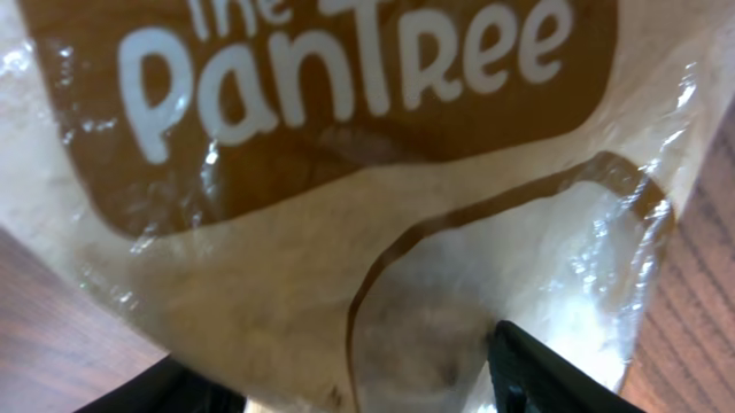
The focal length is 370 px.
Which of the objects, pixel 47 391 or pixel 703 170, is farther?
pixel 47 391

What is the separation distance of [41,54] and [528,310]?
0.125 meters

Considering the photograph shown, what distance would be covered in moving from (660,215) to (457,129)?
0.053 metres

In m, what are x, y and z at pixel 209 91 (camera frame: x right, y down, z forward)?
(-0.033, -0.024, 0.076)

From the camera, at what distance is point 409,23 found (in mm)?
68

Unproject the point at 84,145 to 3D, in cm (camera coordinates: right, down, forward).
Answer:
(-6.5, -1.4, 8.5)

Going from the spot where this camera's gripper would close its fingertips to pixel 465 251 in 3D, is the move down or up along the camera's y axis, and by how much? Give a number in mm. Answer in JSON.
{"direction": "up", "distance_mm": 23}

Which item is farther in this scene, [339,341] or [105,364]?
[105,364]

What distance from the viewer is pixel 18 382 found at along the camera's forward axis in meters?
0.152

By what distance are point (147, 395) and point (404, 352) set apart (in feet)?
0.185

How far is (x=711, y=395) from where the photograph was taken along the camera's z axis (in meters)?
0.123

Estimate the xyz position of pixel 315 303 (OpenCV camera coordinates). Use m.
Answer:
(-0.013, 0.023, 0.088)

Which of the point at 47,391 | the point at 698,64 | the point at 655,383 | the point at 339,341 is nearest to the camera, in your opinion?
the point at 698,64

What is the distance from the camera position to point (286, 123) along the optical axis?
0.257 ft

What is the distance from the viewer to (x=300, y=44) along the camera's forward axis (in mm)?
70

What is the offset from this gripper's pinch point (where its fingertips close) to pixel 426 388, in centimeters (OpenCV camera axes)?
(1.6, 1.3, 0.1)

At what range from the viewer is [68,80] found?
0.079 metres

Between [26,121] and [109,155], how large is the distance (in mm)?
19

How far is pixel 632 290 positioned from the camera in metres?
0.098

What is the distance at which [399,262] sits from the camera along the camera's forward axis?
8.7 centimetres

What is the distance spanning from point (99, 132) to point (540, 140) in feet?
0.317

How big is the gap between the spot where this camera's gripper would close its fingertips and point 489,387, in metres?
0.038

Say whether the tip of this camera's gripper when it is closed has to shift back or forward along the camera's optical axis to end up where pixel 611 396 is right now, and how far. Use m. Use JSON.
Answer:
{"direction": "back", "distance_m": 0.036}

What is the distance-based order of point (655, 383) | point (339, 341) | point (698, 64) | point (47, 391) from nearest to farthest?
point (698, 64)
point (339, 341)
point (655, 383)
point (47, 391)

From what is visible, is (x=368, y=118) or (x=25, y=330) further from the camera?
(x=25, y=330)

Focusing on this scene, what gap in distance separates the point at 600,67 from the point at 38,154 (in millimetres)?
123

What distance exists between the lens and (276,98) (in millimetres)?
76
